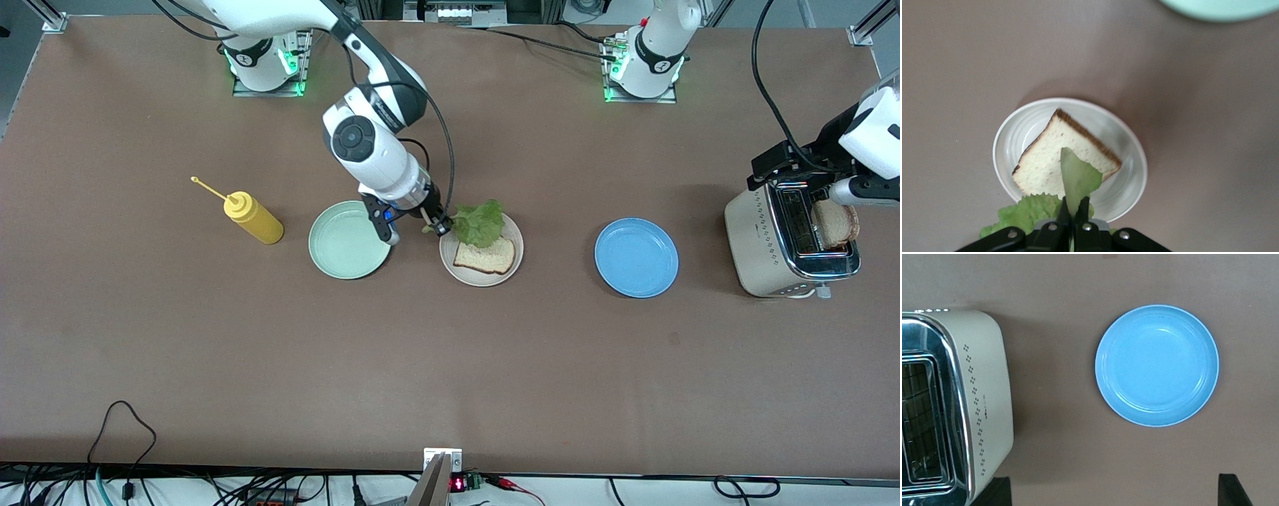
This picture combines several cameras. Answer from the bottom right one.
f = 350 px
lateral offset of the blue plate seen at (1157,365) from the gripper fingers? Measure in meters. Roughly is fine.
right 0.04 meters

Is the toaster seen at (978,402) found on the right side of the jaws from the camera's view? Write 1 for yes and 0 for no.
0

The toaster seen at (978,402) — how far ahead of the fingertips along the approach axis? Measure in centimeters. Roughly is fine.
about 26 centimeters

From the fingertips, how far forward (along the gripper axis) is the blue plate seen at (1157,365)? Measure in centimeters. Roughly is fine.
about 41 centimeters

